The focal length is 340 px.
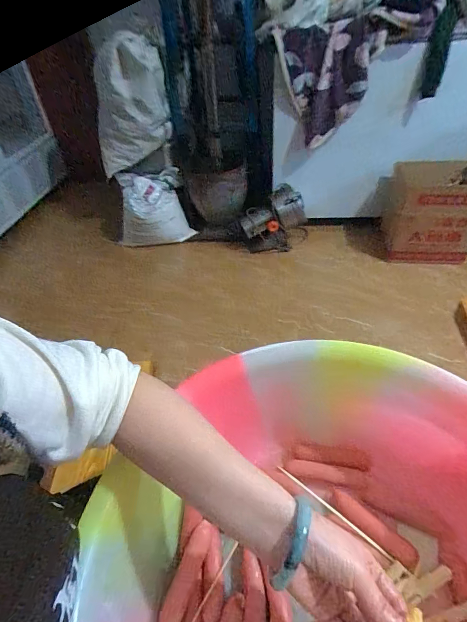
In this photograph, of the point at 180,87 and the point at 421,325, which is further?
the point at 180,87

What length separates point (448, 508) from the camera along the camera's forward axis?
37.9 centimetres

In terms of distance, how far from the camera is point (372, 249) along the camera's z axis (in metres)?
1.578

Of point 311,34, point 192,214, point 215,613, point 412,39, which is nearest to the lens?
point 215,613

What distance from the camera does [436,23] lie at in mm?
1261

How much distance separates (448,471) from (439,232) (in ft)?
4.456

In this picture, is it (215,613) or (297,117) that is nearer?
(215,613)

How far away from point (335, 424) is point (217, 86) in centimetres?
158.0

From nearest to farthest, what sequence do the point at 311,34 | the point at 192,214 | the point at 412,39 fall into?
the point at 311,34
the point at 412,39
the point at 192,214

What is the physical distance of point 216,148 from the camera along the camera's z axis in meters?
1.656

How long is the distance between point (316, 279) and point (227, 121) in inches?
33.12

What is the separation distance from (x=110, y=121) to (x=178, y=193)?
430mm

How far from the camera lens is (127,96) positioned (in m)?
1.488

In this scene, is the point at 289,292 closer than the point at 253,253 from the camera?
Yes

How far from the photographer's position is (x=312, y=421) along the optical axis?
463 mm

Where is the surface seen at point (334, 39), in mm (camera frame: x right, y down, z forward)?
(404, -1089, 1379)

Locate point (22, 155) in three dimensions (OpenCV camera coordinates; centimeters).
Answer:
(-112.4, -83.0, 183.4)

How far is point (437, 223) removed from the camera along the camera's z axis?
1.455 metres

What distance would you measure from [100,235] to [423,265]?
1.659 meters

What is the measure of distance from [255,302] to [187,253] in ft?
1.702

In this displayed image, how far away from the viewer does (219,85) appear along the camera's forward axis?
1.519 meters

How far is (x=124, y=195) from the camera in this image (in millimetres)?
1716

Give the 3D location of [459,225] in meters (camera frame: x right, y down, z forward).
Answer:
(0.939, -0.354, 1.434)
